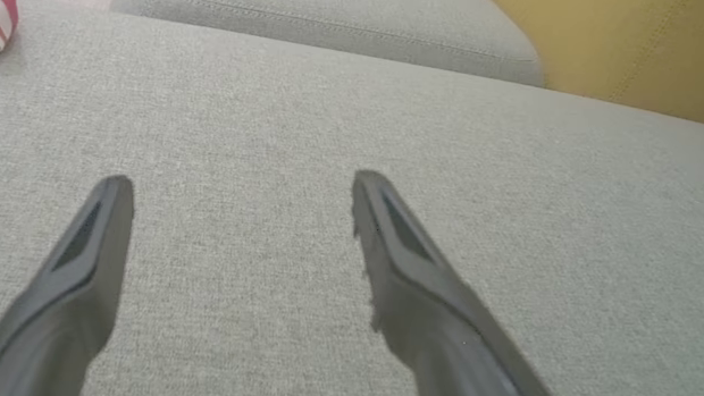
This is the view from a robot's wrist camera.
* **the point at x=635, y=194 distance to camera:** 409mm
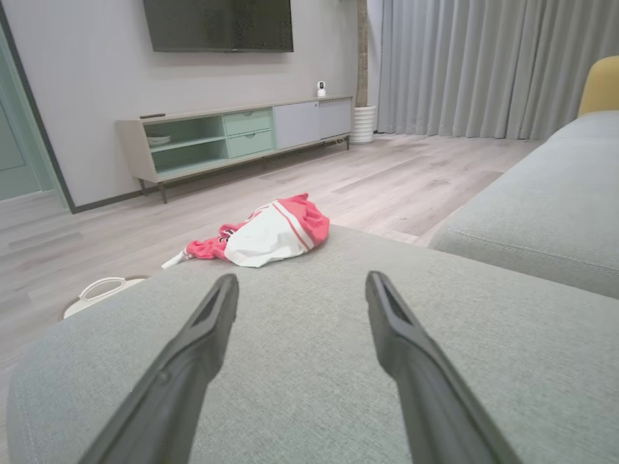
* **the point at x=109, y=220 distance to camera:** 1845mm
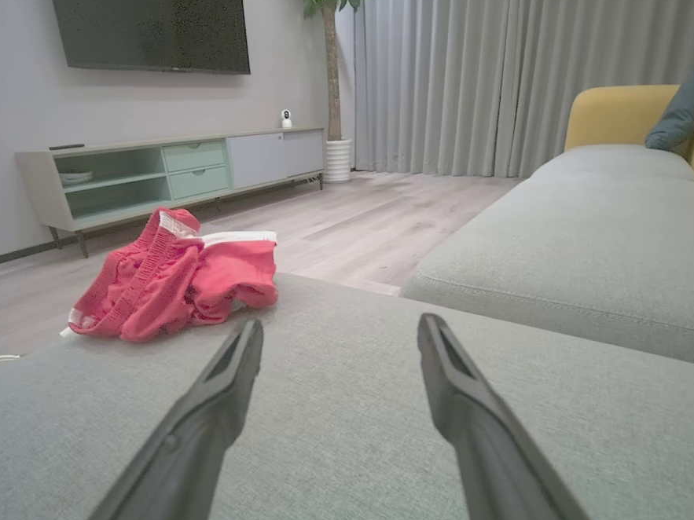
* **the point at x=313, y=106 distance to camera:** 3659mm
